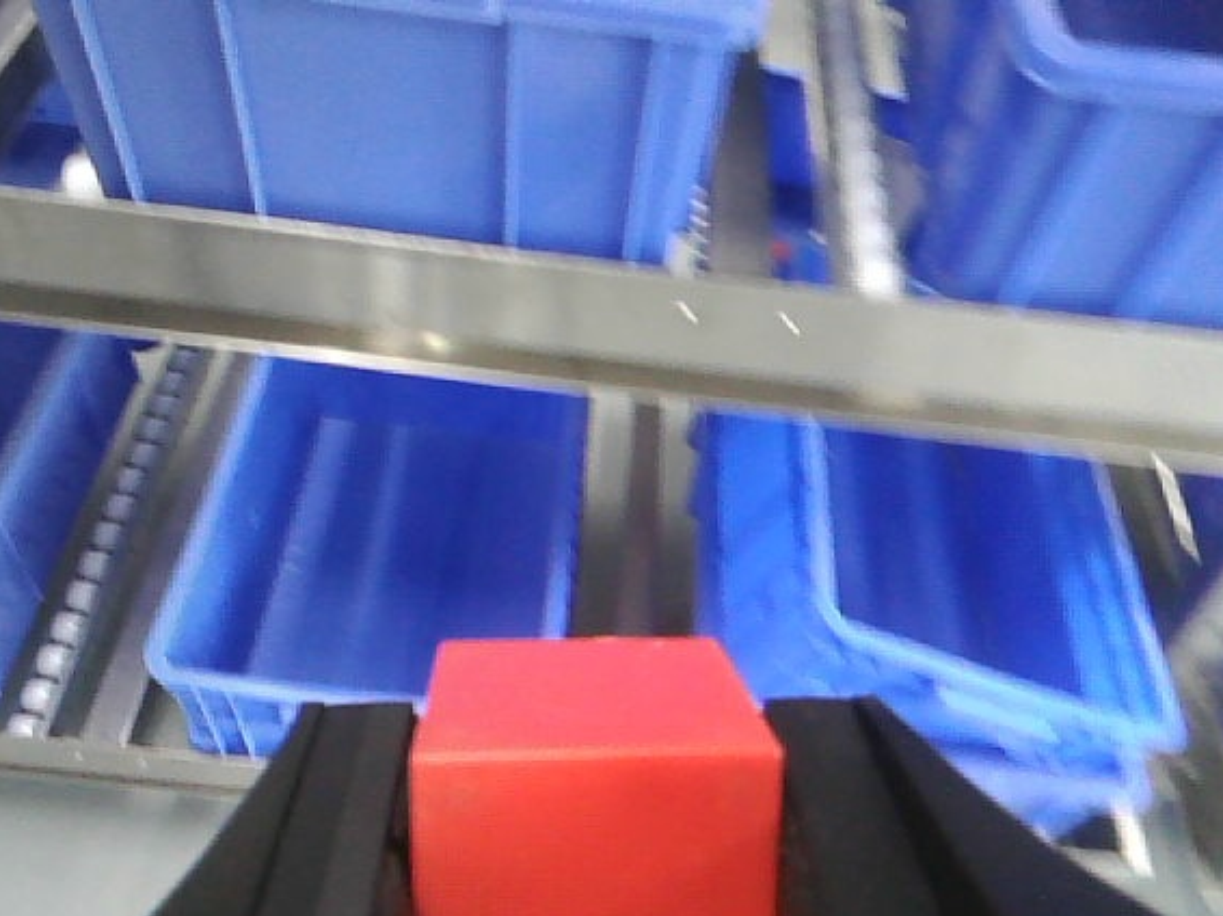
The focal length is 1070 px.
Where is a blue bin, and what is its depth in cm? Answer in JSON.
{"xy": [390, 517], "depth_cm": 113.5}
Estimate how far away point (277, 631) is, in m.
1.03
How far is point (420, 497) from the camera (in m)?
1.16
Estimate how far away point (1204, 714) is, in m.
1.05
